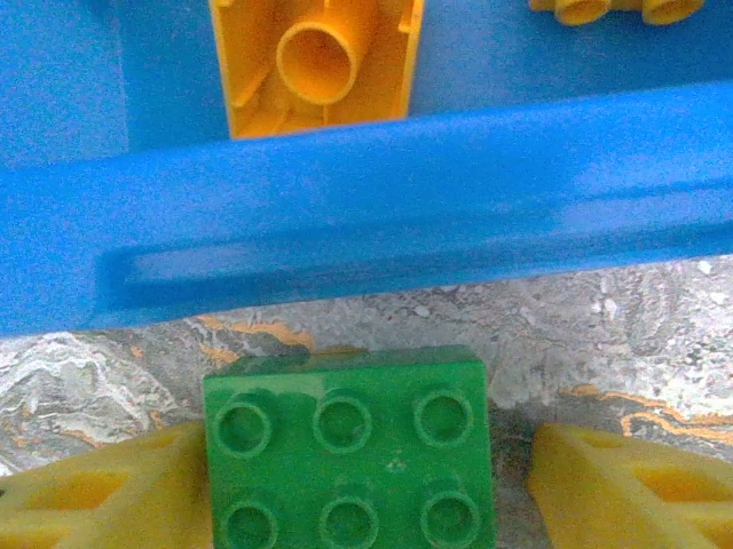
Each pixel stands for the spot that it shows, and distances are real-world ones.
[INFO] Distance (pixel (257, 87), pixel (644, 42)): 3 inches
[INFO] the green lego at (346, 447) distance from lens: 3 inches
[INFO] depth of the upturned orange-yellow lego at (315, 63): 3 inches
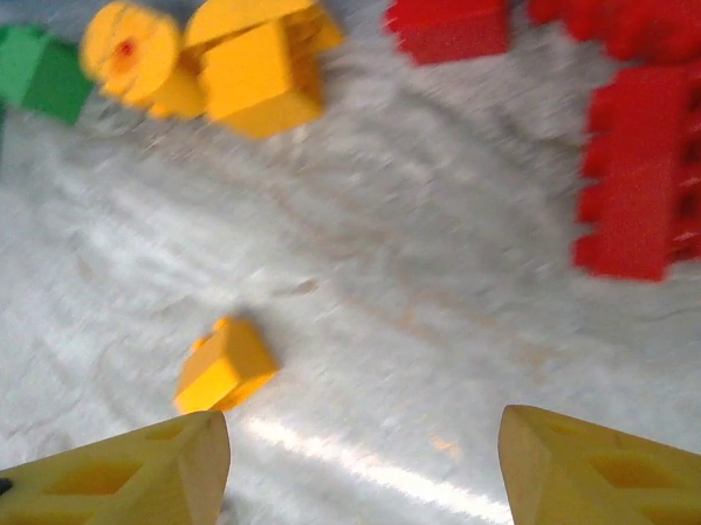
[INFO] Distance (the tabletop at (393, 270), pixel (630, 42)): 4 inches
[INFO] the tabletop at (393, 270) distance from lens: 7 inches
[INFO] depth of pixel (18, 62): 10 inches
